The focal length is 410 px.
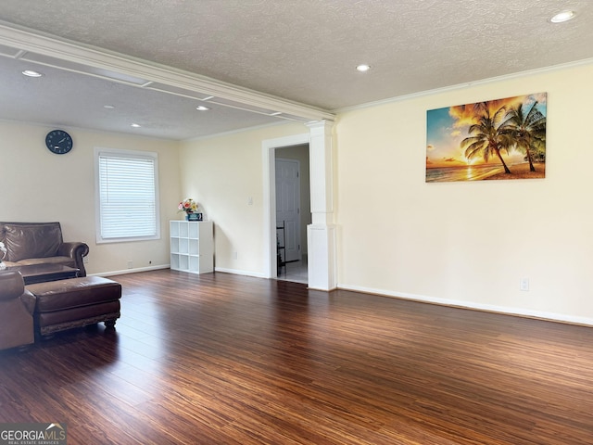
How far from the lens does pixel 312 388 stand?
103 inches

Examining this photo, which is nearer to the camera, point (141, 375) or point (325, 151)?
point (141, 375)

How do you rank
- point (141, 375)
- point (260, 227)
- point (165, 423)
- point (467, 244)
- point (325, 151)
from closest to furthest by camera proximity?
point (165, 423) → point (141, 375) → point (467, 244) → point (325, 151) → point (260, 227)

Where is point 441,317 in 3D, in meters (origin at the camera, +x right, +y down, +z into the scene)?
(1.48, 0.97, 4.16)

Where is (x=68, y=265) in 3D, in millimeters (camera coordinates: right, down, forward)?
(-3166, 597, 5645)

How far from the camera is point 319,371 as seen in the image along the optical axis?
2893 millimetres

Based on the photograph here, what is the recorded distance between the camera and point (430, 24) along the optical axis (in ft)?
9.48

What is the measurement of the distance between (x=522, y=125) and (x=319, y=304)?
287cm

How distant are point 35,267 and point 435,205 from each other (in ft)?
16.7

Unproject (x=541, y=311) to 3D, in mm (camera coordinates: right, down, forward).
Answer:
(2447, 893, 4066)

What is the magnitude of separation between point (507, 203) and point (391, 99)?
180 centimetres

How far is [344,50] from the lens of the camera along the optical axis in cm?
334

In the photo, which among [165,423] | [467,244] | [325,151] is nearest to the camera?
[165,423]

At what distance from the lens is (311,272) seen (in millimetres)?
5660

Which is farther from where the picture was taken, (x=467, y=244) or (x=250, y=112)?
(x=250, y=112)

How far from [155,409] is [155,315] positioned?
217cm

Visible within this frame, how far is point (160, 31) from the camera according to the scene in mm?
2916

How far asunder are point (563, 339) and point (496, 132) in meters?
2.10

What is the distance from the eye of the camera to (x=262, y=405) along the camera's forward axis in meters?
2.41

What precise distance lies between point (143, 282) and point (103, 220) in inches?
55.9

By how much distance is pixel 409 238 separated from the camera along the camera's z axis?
4938mm

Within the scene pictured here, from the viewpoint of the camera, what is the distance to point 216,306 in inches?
189
